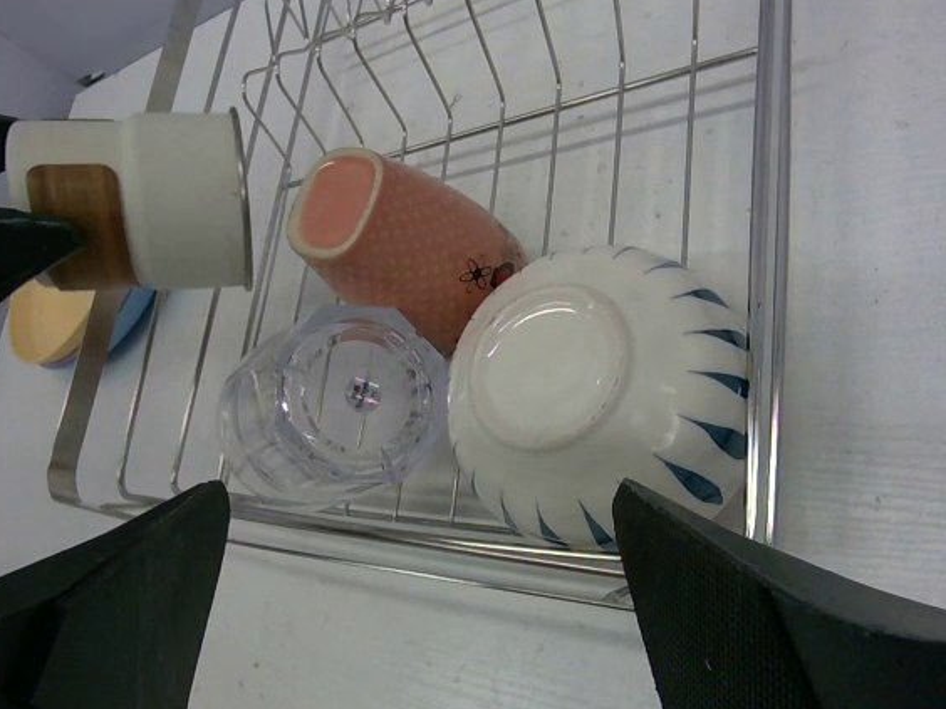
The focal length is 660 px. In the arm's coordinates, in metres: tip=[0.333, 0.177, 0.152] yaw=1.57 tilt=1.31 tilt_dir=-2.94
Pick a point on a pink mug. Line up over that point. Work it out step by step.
Pink mug: at (388, 237)
Spot straight below the gripper: (559, 524)
Offset right in the picture ≈ -0.038 m
Offset up in the picture ≈ 0.098 m
Picture right, in the arm's axes = (cos(yaw), sin(yaw)) = (cos(1.57), sin(1.57)) = (0.001, 1.000)
Picture up, in the arm's axes = (-sin(yaw), cos(yaw)) = (-1.000, 0.001)
Move = offset right * picture right + offset up * picture up = -0.038 * (0.001, 1.000) + 0.098 * (-1.000, 0.001) = (-0.098, -0.038) m
New position = tip + move = (0.333, 0.177) + (-0.098, -0.038) = (0.235, 0.139) m
Length of the move = sqrt((-0.098)^2 + (-0.038)^2) = 0.105 m
Lined up before the move (within 0.02 m)? 0.105 >= 0.02, so no
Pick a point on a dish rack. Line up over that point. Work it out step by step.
Dish rack: at (601, 113)
Spot straight below the gripper: (559, 524)
Offset right in the picture ≈ 0.009 m
Offset up in the picture ≈ 0.206 m
Picture right, in the arm's axes = (cos(yaw), sin(yaw)) = (cos(1.57), sin(1.57)) = (0.001, 1.000)
Picture up, in the arm's axes = (-sin(yaw), cos(yaw)) = (-1.000, 0.001)
Move = offset right * picture right + offset up * picture up = 0.009 * (0.001, 1.000) + 0.206 * (-1.000, 0.001) = (-0.206, 0.009) m
New position = tip + move = (0.333, 0.177) + (-0.206, 0.009) = (0.127, 0.186) m
Length of the move = sqrt((-0.206)^2 + 0.009^2) = 0.206 m
Lined up before the move (within 0.02 m)? 0.206 >= 0.02, so no
